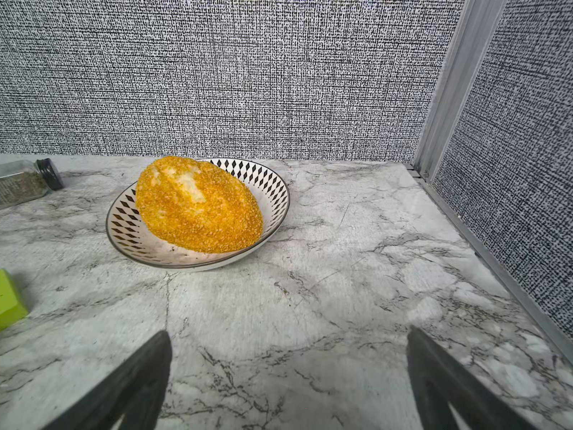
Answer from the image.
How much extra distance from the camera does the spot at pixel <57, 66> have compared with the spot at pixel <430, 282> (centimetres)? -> 15.7 cm behind.
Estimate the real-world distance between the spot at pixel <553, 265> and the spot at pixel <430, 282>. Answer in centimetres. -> It's about 15.5 cm.
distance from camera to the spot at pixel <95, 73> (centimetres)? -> It's about 41.5 cm away.
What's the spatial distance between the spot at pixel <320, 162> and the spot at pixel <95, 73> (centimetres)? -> Approximately 41.9 cm.
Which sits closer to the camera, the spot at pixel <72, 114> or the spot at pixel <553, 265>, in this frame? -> The spot at pixel <553, 265>, by the look of it.
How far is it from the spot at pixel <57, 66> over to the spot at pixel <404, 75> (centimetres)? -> That's roughly 58.9 cm.
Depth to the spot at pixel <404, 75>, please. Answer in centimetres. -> I'd estimate 39.3 cm.
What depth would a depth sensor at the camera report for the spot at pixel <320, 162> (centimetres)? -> Roughly 45.8 cm.
